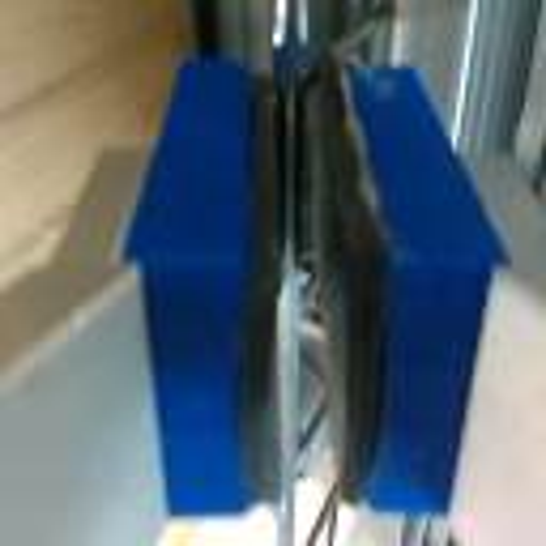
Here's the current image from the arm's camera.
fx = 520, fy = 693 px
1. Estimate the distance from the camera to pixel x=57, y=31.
151 millimeters
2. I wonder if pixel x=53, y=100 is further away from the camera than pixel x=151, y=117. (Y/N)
N
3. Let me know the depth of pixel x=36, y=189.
155 millimeters
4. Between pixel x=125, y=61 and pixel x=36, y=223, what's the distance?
50 millimeters
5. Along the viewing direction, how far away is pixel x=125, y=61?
175 millimeters
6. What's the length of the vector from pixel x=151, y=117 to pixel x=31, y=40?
51 millimeters
